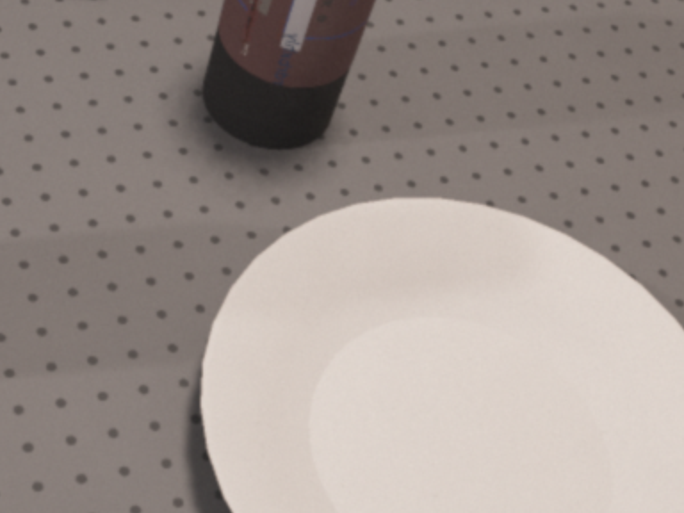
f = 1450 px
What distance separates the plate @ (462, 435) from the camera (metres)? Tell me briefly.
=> About 0.565 m.
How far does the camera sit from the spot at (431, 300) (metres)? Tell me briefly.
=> Estimated at 0.598 m.
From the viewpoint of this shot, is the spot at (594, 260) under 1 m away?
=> yes
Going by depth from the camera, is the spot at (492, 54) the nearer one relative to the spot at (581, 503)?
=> no
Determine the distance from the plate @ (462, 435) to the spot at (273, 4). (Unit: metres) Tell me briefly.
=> Around 0.183 m, point to point.
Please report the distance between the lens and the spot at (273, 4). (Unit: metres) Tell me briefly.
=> Around 0.571 m.
